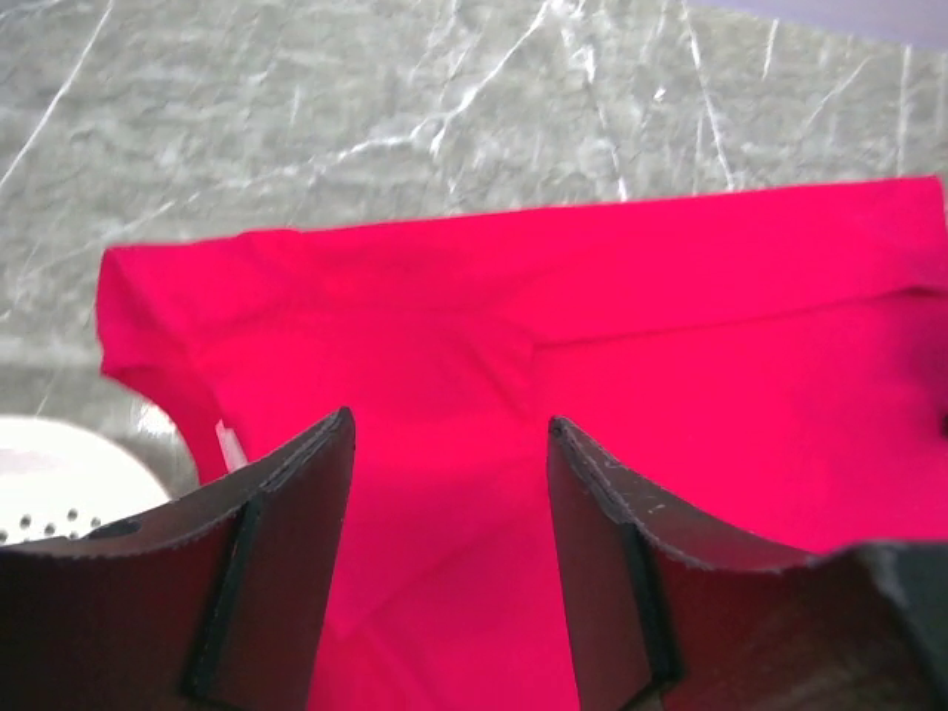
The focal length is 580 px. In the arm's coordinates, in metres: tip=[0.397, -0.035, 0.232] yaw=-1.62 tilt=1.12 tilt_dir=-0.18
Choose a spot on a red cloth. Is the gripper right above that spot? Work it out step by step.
Red cloth: pixel (748, 344)
Going straight down, the gripper lands at: (371, 463)
Offset right in the image ≈ 0.275 m
Offset up in the image ≈ 0.094 m
Image right, in the arm's axes = (cos(yaw), sin(yaw)) = (cos(-1.62), sin(-1.62)) = (-0.049, -0.999)
Image up, in the arm's axes = (-sin(yaw), cos(yaw)) = (0.999, -0.049)
Move = offset right × image right + offset up × image up = 0.275 × (-0.049, -0.999) + 0.094 × (0.999, -0.049) = (0.080, -0.279) m
New position = tip + move = (0.397, -0.035) + (0.080, -0.279) = (0.477, -0.314) m
Length of the move = √(0.080² + (-0.279)²) = 0.290 m
Lined up (within 0.02 m)? 0.290 ≥ 0.02, so no
